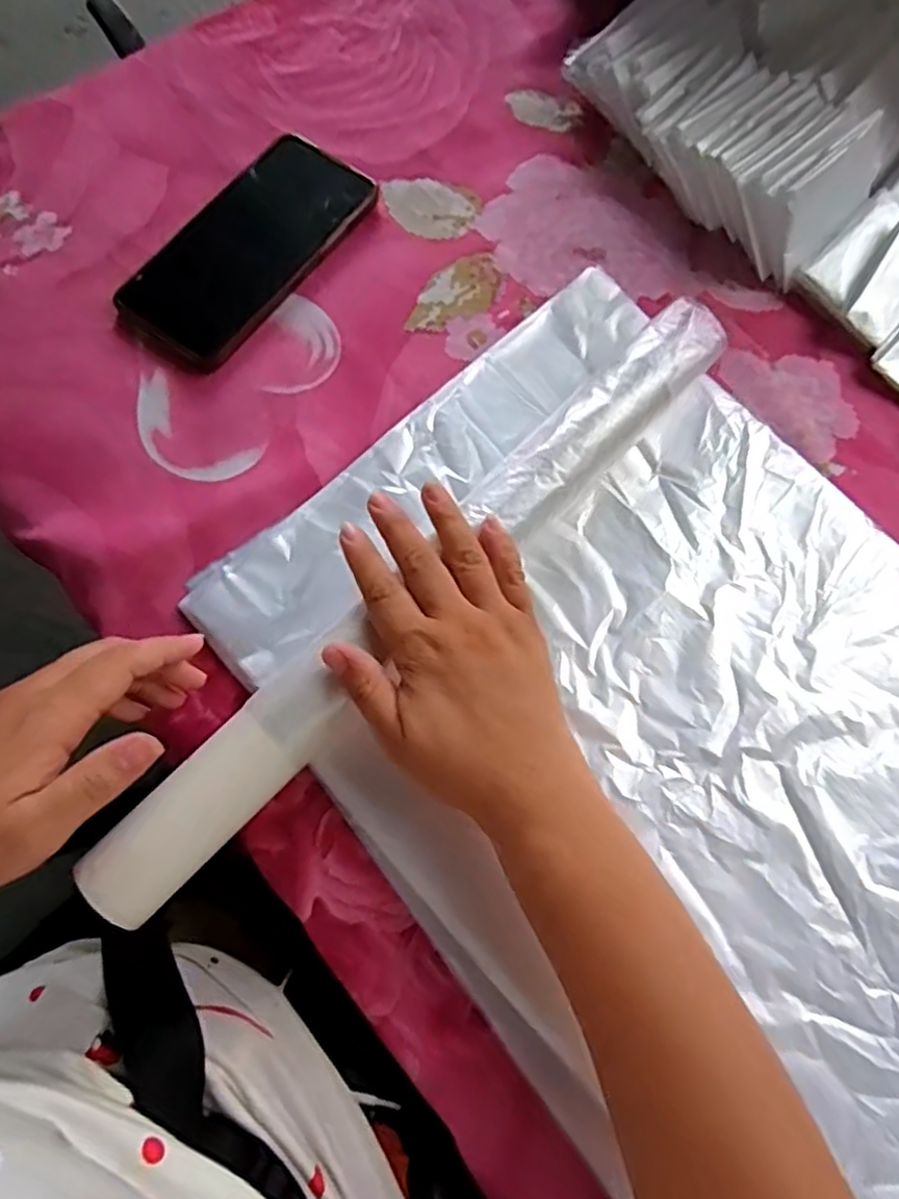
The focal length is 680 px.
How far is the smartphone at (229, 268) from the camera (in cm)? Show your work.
Edges: (338, 160), (153, 347)
True size across the line of sight ≈ 15.6 cm
Size in pixels = √((338 - 153)² + (347 - 160)²) = 263 px
Distance = focal length · true size / size in pixels = 680 · 15.6 / 263 = 40.3 cm
